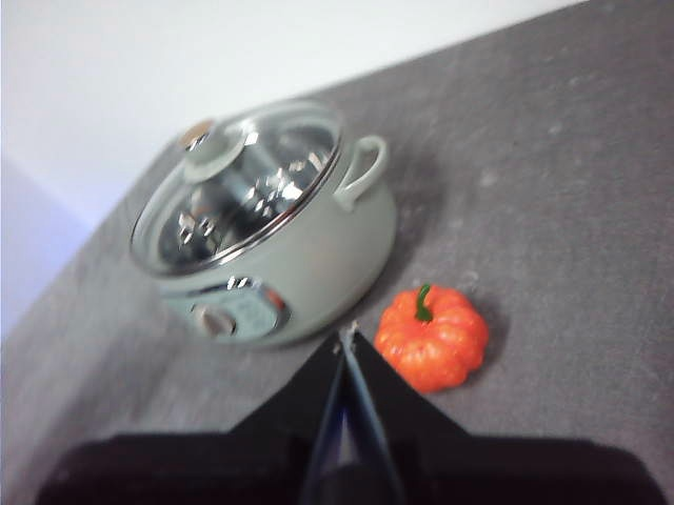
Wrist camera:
- straight-line distance pixel (232,44) to the pot at (268,246) (centimetres): 62
- depth excess of pixel (232,44) over the pumpkin at (431,336) (centimetres): 51
- farthest of pixel (563,323) and pixel (72,357): pixel (72,357)
- distance camera to the pot at (268,246) (centimetres): 37
